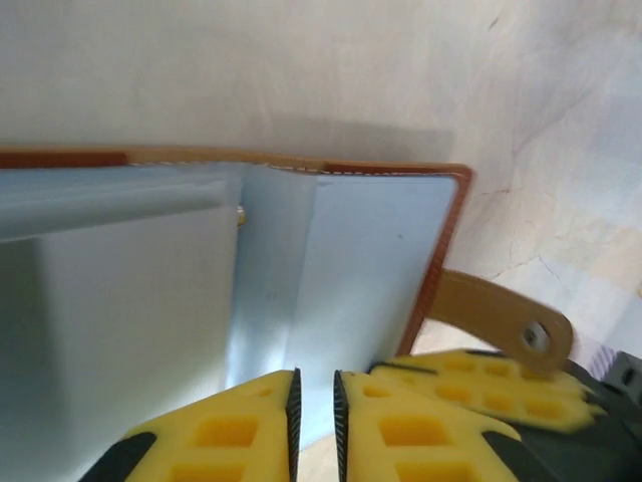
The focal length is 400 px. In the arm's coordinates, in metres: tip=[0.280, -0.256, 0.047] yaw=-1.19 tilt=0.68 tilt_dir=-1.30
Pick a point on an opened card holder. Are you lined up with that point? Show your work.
Opened card holder: pixel (361, 261)
Where the gripper would land if it went straight down: (285, 358)
Error right in the picture ≈ 0.025 m
Error up in the picture ≈ 0.019 m
Picture right, in the arm's axes = (cos(yaw), sin(yaw)) = (cos(-1.19), sin(-1.19)) = (0.372, -0.928)
Picture up, in the arm's axes = (-sin(yaw), cos(yaw)) = (0.928, 0.372)
Move = error right × picture right + error up × picture up = 0.025 × (0.372, -0.928) + 0.019 × (0.928, 0.372) = (0.027, -0.016) m
New position = tip + move = (0.280, -0.256) + (0.027, -0.016) = (0.307, -0.272) m
Length of the move = √(0.027² + (-0.016)²) = 0.031 m
Lined up (within 0.02 m)? 0.031 ≥ 0.02, so no
